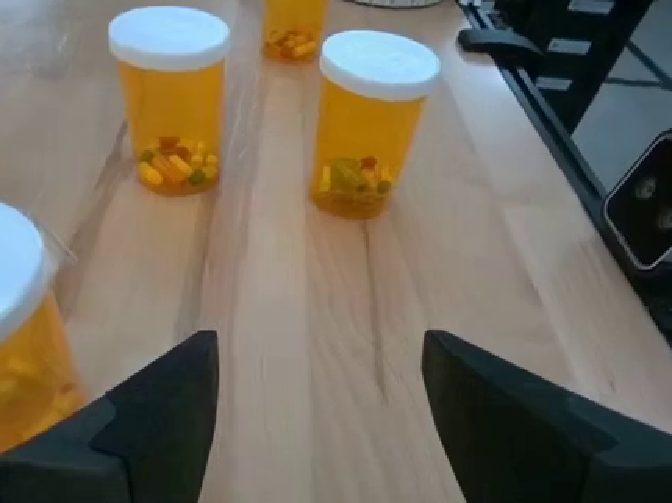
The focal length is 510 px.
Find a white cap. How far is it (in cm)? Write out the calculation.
Position in the image: (168, 38)
Edge pixels: (110, 39), (228, 39)
Apparent size = 228 - 110 = 118 px
Actual size ~ 4.3 cm
Depth = focal length * actual size / apparent size = 510 * 4.3 / 118 = 18.6 cm
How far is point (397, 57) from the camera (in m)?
0.19
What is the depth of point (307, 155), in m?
0.25
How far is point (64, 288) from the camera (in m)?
0.18
